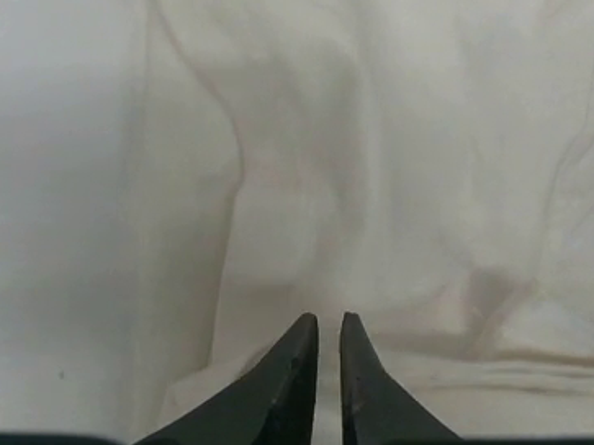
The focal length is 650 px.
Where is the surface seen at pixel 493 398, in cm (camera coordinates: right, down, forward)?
(6.6, 5.9, 21.0)

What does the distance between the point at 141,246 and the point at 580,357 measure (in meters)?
0.15

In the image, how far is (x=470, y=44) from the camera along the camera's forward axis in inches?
8.96

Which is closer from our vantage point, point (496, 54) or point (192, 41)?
point (192, 41)

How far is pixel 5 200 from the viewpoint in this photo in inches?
6.89

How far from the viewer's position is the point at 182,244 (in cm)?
19.2

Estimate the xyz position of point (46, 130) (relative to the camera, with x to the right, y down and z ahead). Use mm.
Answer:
(-67, -25, 180)

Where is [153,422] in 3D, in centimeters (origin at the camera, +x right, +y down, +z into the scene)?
(-4.1, 5.8, 18.6)

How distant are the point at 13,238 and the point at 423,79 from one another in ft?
0.45

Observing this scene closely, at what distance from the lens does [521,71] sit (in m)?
0.23

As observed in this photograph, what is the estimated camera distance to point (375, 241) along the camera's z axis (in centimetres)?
20.3

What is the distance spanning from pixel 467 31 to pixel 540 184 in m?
0.06

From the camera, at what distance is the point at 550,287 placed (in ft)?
0.76

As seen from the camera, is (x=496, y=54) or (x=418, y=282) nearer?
(x=418, y=282)

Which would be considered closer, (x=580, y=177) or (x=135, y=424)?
(x=135, y=424)

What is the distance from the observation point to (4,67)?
177mm

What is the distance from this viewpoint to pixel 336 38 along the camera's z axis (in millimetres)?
202

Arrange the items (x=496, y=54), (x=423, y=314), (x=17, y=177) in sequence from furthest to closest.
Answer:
(x=496, y=54) > (x=423, y=314) > (x=17, y=177)

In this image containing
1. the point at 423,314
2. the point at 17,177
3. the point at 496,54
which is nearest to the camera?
the point at 17,177

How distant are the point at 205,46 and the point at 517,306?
0.438ft

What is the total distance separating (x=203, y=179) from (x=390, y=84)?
2.72 inches

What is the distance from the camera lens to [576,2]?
244 millimetres

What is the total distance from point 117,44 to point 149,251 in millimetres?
59
